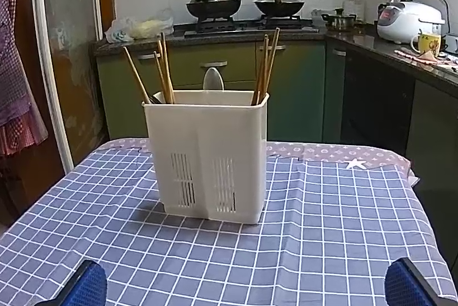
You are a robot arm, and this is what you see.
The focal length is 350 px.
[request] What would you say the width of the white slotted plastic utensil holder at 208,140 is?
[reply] 13.9 cm
